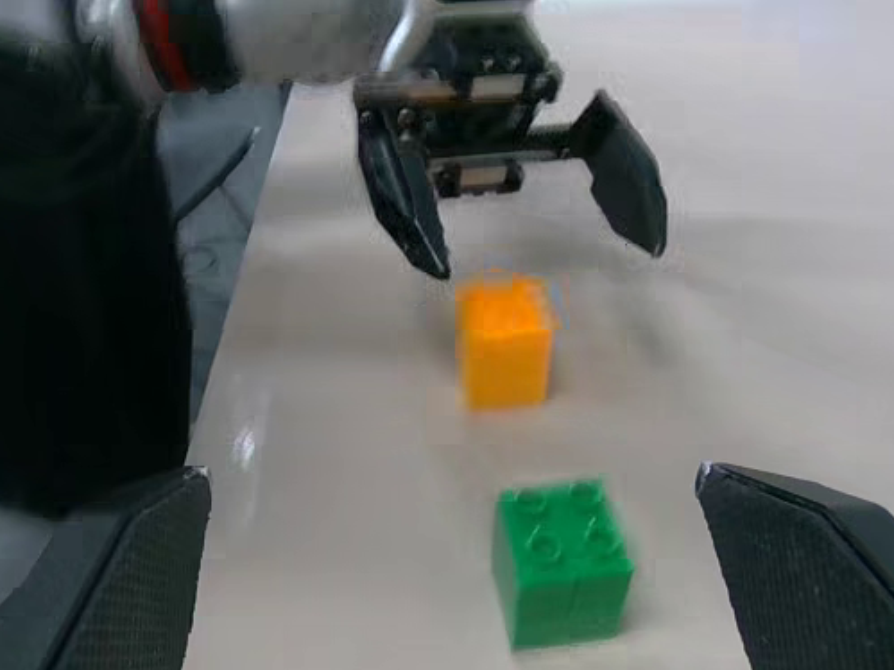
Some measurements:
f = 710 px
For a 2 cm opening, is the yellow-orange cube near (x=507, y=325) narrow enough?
no

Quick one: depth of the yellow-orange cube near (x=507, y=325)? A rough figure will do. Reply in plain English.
It's about 24 cm away.

